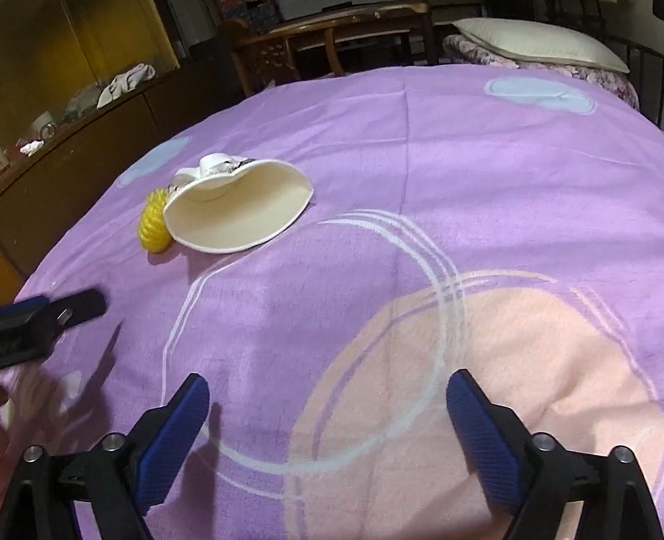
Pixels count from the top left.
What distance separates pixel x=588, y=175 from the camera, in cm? 16.9 cm
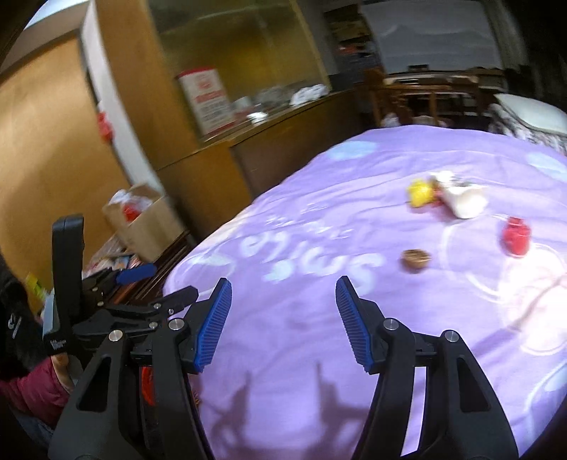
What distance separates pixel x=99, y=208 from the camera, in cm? 82.6 cm
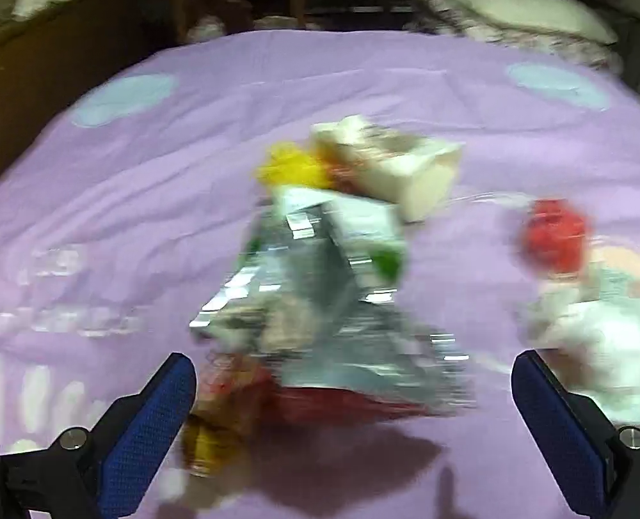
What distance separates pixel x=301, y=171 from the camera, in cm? 23.3 cm
